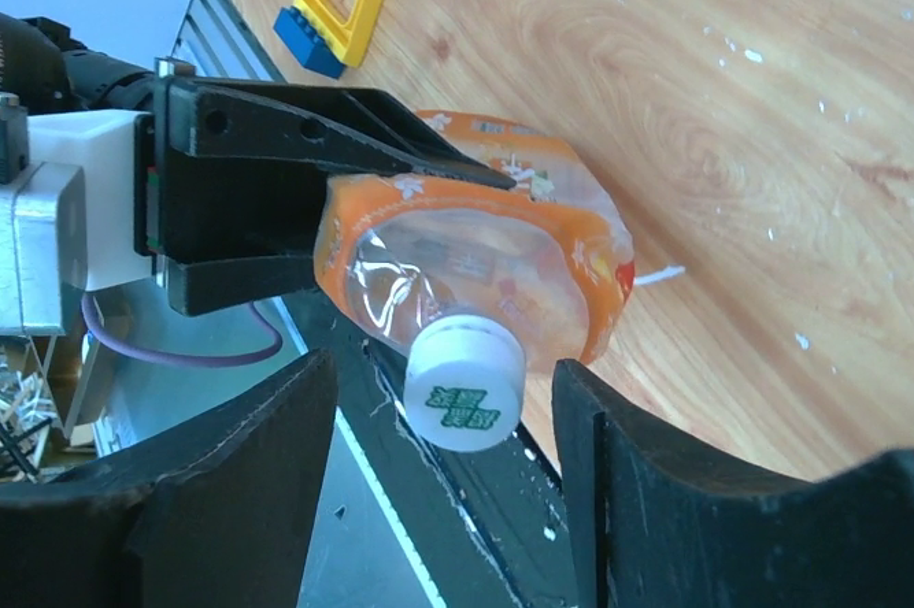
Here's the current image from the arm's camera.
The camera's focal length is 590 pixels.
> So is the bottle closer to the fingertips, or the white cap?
white cap
